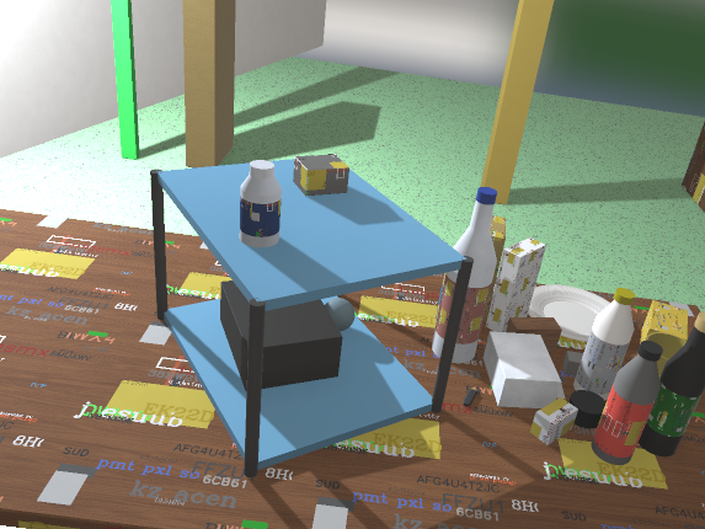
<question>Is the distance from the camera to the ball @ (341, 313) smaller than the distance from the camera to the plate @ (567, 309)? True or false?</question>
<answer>True</answer>
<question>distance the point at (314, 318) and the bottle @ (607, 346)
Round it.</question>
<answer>46 cm</answer>
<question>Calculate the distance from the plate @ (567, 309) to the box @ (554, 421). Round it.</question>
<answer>40 cm</answer>
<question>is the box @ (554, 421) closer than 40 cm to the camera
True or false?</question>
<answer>False</answer>
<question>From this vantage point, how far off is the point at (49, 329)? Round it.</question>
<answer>112 cm</answer>
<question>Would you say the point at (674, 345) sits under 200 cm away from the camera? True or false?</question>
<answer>True</answer>
